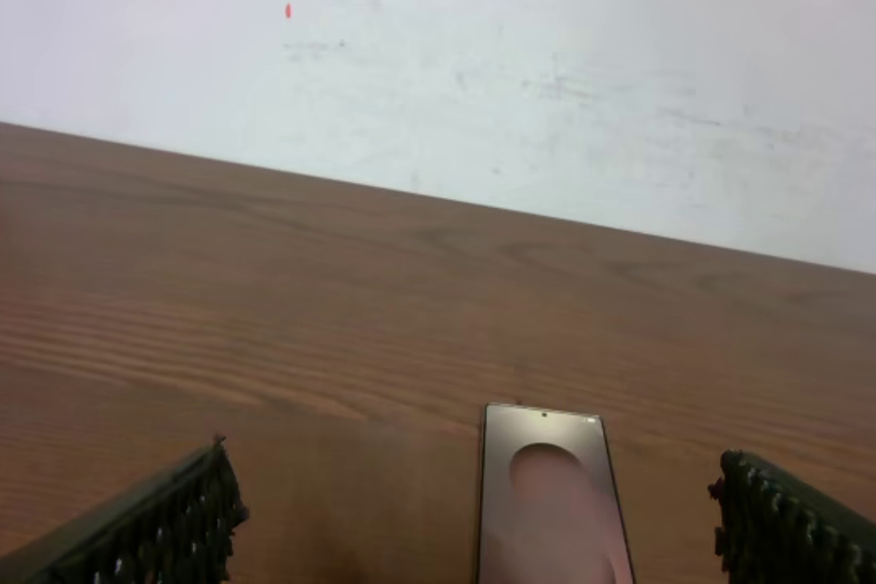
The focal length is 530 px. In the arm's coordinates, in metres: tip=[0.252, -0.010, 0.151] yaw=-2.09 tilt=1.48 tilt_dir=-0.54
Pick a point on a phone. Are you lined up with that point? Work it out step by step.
Phone: pixel (550, 541)
Going straight down, the gripper lands: below the picture
Gap right in the picture ≈ 0.062 m
Gap up in the picture ≈ 0.100 m
Picture right, in the arm's axes = (cos(yaw), sin(yaw)) = (cos(-2.09), sin(-2.09)) = (-0.496, -0.868)
Picture up, in the arm's axes = (-sin(yaw), cos(yaw)) = (0.868, -0.496)
Move = gap right * picture right + gap up * picture up = 0.062 * (-0.496, -0.868) + 0.100 * (0.868, -0.496) = (0.056, -0.103) m
Target = tip + move = (0.252, -0.010) + (0.056, -0.103) = (0.308, -0.113) m
Length of the move = sqrt(0.056^2 + (-0.103)^2) = 0.117 m
Lined up (within 0.02 m)? 0.117 >= 0.02, so no
